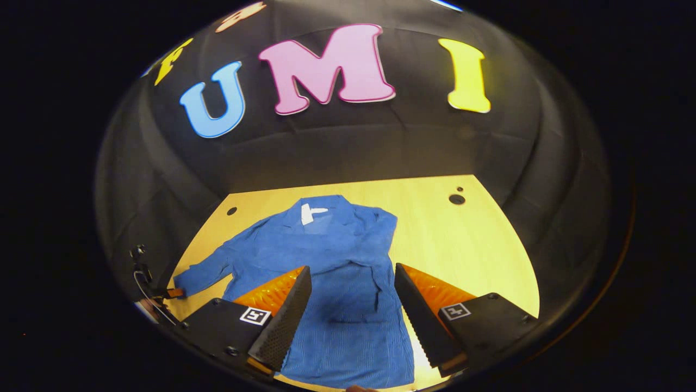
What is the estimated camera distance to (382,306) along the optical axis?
10.16 inches

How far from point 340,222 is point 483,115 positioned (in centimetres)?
60.7

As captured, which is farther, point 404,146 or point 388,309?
point 404,146

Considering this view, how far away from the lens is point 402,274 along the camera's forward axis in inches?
4.88

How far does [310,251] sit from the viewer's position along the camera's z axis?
1.314ft

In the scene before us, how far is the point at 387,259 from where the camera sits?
34.9cm

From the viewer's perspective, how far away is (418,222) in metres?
0.438

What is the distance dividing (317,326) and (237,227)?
493 mm

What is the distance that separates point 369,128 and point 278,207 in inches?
17.23

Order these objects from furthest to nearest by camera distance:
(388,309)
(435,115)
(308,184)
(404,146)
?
(308,184) → (404,146) → (435,115) → (388,309)

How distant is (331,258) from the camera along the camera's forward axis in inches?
14.52

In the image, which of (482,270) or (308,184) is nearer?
(482,270)

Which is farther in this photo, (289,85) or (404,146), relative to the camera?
(404,146)

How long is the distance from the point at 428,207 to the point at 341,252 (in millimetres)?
292

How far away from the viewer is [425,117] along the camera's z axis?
423 mm

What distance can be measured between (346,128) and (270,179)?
1.277 ft

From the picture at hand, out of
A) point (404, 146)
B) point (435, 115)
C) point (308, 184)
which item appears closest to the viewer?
point (435, 115)

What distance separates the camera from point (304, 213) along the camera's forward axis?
1.773 ft

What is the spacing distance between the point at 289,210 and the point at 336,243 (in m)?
0.242

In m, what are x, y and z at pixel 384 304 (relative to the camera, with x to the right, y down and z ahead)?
(0.065, 0.216, 0.260)

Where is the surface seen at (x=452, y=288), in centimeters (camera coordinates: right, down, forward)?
(7.0, 6.8, 8.9)

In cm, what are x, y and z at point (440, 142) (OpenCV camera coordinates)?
(29.7, -21.3, 48.0)

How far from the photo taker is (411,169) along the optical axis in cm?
57.7
